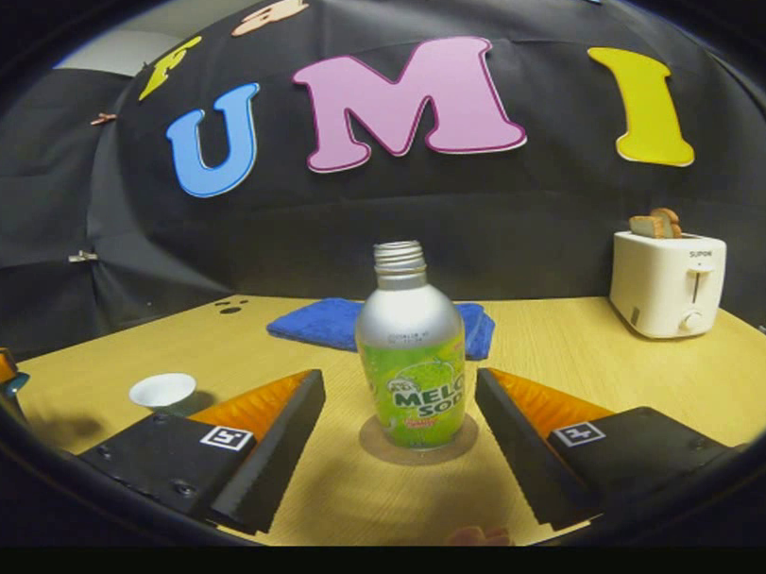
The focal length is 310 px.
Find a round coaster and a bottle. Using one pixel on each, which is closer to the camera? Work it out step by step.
Round coaster: pixel (405, 457), depth ~ 20.9 cm
Bottle: pixel (409, 331), depth ~ 17.8 cm
Compare the depths: 17.8 < 20.9
Closer to the camera: bottle
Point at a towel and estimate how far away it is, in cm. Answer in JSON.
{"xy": [316, 325], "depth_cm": 48.2}
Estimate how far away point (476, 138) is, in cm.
46.8
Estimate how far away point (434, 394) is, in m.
0.191
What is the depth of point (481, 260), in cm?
56.1
